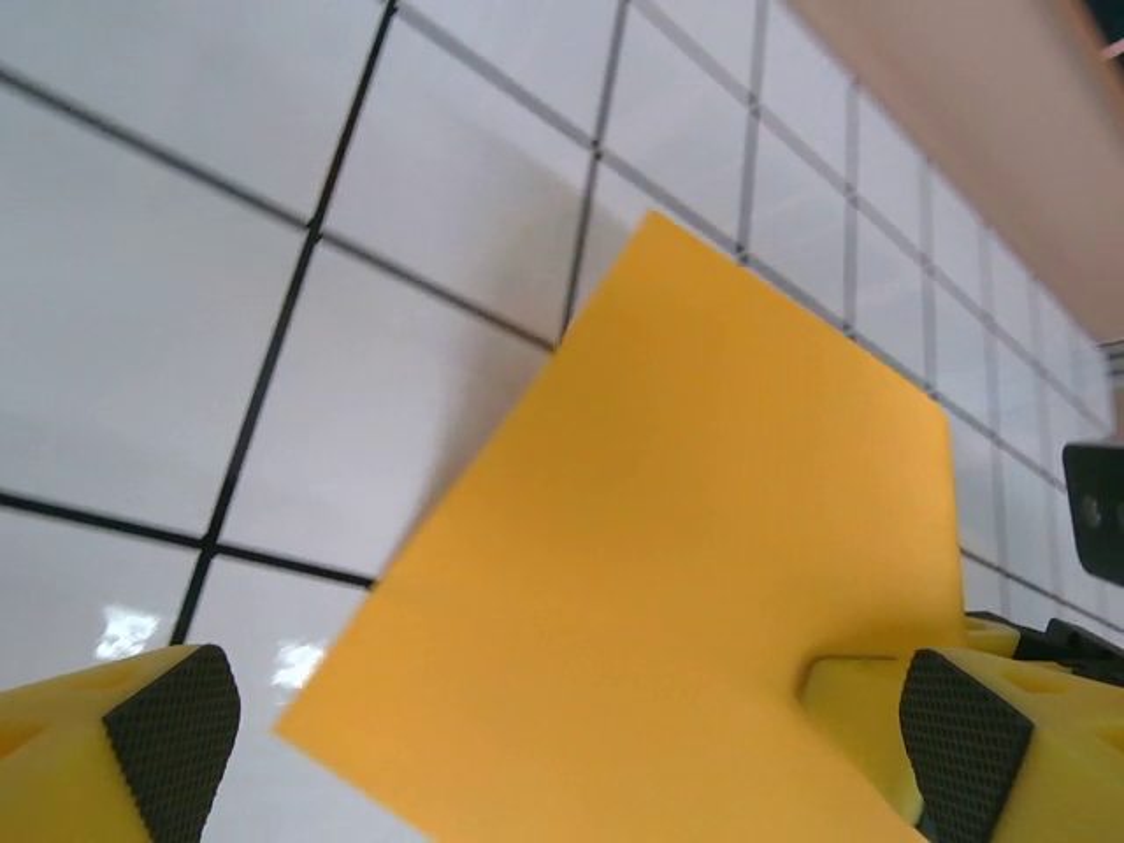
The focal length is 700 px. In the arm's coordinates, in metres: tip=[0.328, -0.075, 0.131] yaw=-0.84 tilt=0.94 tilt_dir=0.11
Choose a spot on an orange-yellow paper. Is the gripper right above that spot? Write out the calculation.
Orange-yellow paper: at (708, 508)
Going straight down, the gripper lands at: (279, 642)
Gap right in the picture: about 0.097 m
Gap up in the picture: about 0.038 m
Picture right, in the arm's axes = (cos(yaw), sin(yaw)) = (cos(-0.84), sin(-0.84)) = (0.667, -0.745)
Picture up, in the arm's axes = (-sin(yaw), cos(yaw)) = (0.745, 0.667)
Move = gap right * picture right + gap up * picture up = 0.097 * (0.667, -0.745) + 0.038 * (0.745, 0.667) = (0.093, -0.047) m
Goal = tip + move = (0.328, -0.075) + (0.093, -0.047) = (0.421, -0.122) m
Length of the move = sqrt(0.093^2 + (-0.047)^2) = 0.104 m
Lined up (within 0.02 m)? 0.104 >= 0.02, so no
